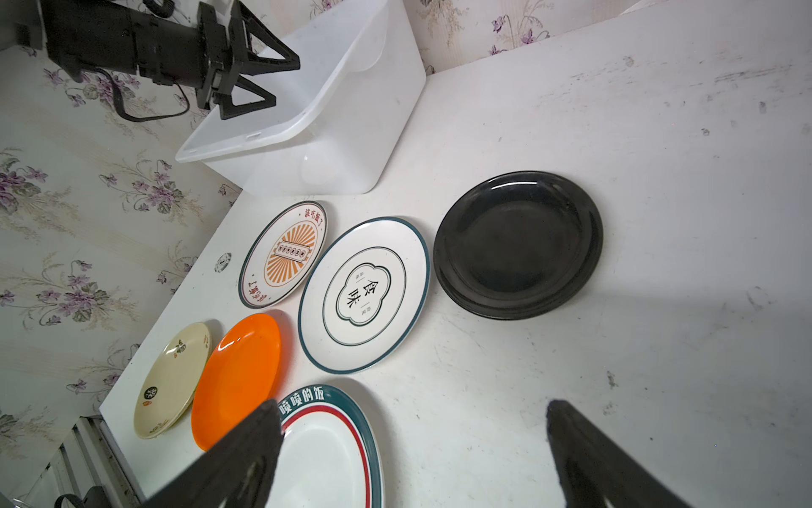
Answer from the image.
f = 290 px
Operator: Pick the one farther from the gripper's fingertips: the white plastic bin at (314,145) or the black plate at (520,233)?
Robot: the white plastic bin
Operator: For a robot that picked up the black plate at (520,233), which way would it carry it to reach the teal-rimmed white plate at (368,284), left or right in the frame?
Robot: left
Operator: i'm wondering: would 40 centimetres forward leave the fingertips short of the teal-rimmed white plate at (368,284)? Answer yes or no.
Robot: no
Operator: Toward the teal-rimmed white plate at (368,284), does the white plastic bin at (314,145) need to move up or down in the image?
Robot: down
